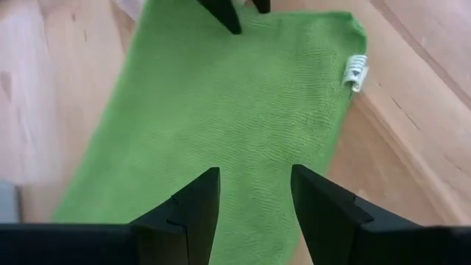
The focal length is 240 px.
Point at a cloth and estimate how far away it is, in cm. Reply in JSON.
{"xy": [235, 110], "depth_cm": 18.6}
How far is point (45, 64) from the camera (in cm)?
27.1
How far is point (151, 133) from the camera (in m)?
0.20
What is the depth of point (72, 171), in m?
0.21
